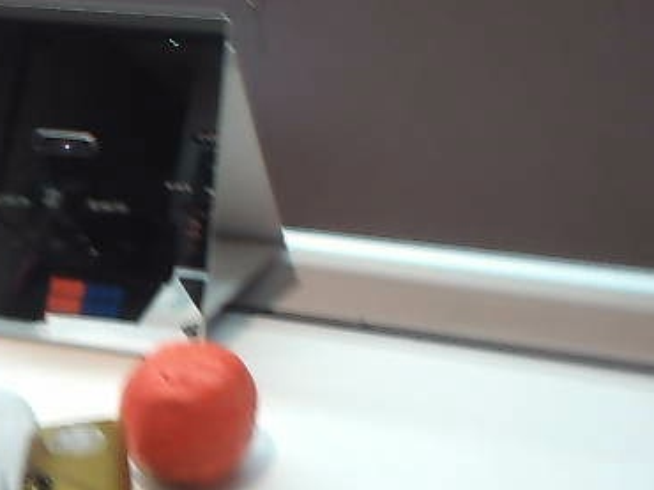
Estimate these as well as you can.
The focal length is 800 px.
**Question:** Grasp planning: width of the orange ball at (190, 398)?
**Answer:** 2.6 inches

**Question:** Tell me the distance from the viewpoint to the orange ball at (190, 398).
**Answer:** 15.3 inches

